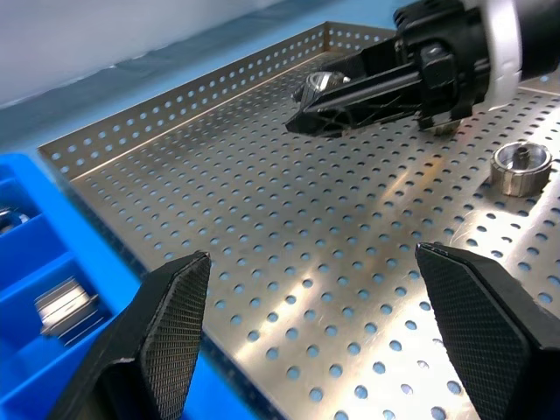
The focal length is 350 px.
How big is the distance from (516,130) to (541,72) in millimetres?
170

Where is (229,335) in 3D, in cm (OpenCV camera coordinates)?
(-2.8, 6.8, 19.3)

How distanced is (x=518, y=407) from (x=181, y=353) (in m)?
0.07

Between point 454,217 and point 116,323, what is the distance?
235 mm

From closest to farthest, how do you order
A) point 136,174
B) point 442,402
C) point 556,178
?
point 442,402 < point 556,178 < point 136,174

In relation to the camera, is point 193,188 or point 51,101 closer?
point 193,188

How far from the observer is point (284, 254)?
9.15 inches

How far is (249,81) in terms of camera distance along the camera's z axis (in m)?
0.43

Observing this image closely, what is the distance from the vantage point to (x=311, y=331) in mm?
189

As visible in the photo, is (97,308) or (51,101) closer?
(97,308)

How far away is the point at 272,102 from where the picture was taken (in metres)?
0.40

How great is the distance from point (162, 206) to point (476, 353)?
0.829 ft

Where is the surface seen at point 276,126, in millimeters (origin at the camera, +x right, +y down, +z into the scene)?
(-4, -92, 360)

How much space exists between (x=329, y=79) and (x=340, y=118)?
0.102 ft

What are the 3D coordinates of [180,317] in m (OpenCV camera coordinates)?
(-0.023, 0.024, 0.079)

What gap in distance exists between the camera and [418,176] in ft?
0.92

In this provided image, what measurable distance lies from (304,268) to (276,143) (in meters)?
0.15

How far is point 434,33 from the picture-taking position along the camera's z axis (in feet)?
0.53

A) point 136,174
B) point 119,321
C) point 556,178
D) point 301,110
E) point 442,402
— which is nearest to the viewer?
point 119,321

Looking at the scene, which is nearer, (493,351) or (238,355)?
(493,351)

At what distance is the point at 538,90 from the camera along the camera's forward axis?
354 millimetres

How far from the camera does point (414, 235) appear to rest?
235 mm

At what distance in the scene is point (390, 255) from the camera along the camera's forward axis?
0.730 ft
